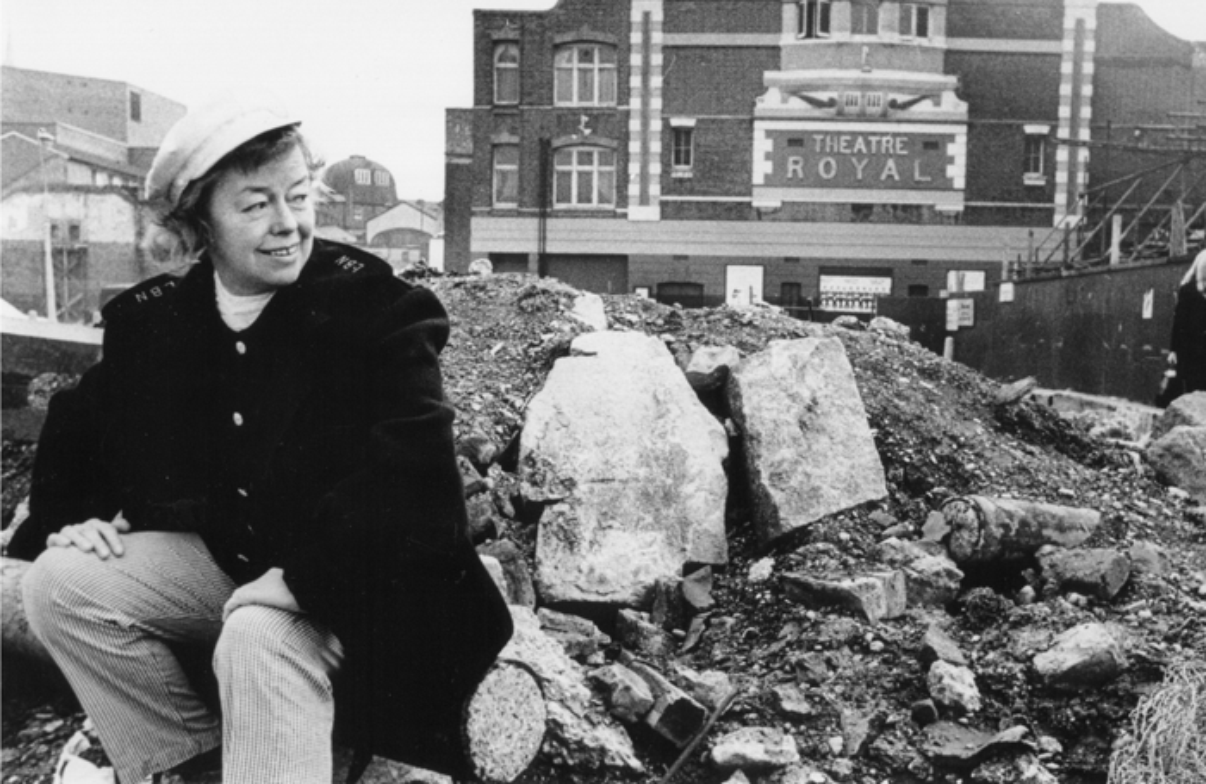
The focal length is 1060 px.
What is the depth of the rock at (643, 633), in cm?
393.8
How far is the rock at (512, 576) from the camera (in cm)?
396.3
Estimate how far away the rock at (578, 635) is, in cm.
384.0
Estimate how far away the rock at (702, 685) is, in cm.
349.4
